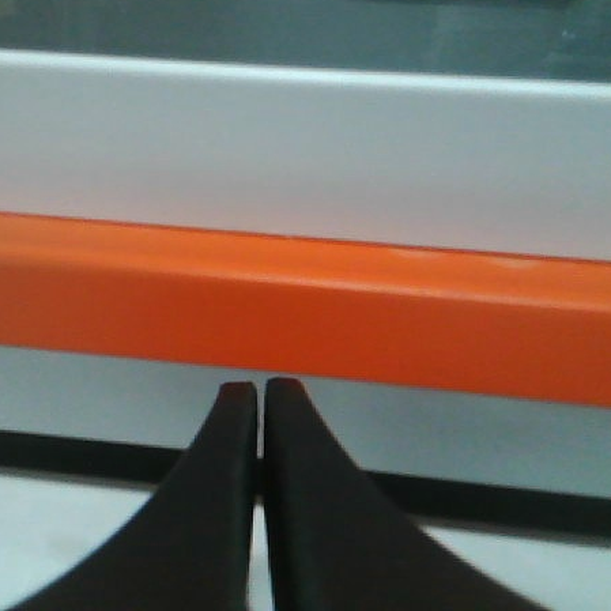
1. to reach the orange bar at x=588, y=332 the gripper should move how much each direction in its frame
Options: 2.7 inches to the right, 0.2 inches up, 1.0 inches forward | 2.7 inches to the left, 0.2 inches up, 1.0 inches forward
2.7 inches to the right, 0.2 inches up, 1.0 inches forward
